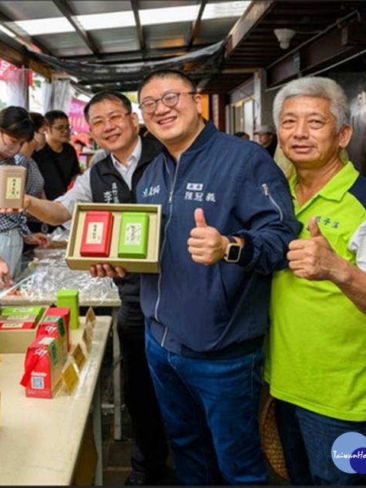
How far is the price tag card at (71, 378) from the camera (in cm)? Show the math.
Edges: (71, 362), (69, 394)
Real size: about 10.2 cm
Size in the image = sqrt((71 - 69)^2 + (394 - 362)^2) = 32 px
Focal length: about 540 px
Depth = focal length * real size / size in the image = 540 * 10.2 / 32 = 172.1 cm
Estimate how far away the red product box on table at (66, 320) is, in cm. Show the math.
Edges: (67, 307), (67, 350)
Real size: about 15.9 cm
Size in the image = 350 - 307 = 43 px
Depth = focal length * real size / size in the image = 540 * 15.9 / 43 = 199.7 cm
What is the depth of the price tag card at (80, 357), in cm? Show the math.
Edges: (78, 343), (79, 371)
Real size: about 9.5 cm
Size in the image = sqrt((79 - 78)^2 + (371 - 343)^2) = 28 px
Depth = focal length * real size / size in the image = 540 * 9.5 / 28 = 183.2 cm
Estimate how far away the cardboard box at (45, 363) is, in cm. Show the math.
Edges: (48, 336), (38, 398)
Real size: about 18.8 cm
Size in the image = sqrt((48 - 38)^2 + (398 - 336)^2) = 63 px
Depth = focal length * real size / size in the image = 540 * 18.8 / 63 = 161.1 cm
